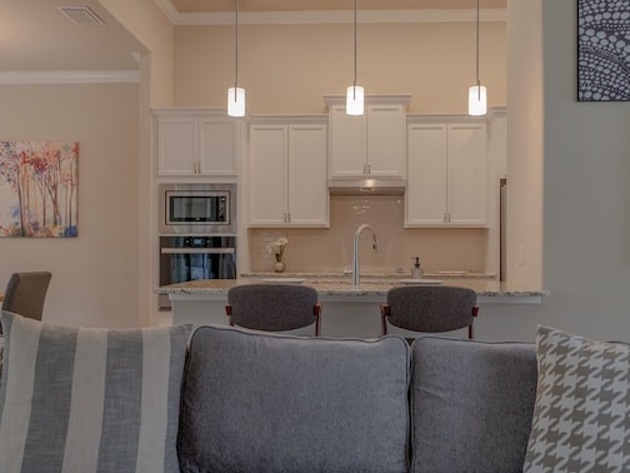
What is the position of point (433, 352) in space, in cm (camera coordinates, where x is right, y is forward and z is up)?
(35, 151, -34)

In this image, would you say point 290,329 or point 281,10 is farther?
point 281,10

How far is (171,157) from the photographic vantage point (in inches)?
192

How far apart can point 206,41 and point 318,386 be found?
4.82 m

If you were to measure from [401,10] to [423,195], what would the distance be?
1908 mm

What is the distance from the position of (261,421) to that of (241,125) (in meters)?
3.82

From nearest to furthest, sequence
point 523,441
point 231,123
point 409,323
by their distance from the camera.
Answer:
point 523,441
point 409,323
point 231,123

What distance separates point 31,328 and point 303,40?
182 inches

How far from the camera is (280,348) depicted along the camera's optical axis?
4.98 feet

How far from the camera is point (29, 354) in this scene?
1.38 metres

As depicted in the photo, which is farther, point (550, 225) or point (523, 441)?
point (550, 225)

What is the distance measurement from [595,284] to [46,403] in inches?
101

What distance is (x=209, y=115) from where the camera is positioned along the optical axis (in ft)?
16.0

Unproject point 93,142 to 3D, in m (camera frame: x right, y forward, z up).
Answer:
(-2.28, 5.55, 0.97)

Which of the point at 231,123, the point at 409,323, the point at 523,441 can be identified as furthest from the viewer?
the point at 231,123

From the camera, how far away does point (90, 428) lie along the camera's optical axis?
1.35 m

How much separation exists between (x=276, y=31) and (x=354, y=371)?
15.4 feet

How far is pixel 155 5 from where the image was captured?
497 centimetres

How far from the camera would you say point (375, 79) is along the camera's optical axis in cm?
534

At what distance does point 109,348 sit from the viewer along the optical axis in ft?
4.68

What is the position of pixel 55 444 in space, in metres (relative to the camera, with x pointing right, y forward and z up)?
(-0.64, 1.33, -0.52)

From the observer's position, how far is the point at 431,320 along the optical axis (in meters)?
2.55

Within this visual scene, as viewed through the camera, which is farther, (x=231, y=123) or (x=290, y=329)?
(x=231, y=123)
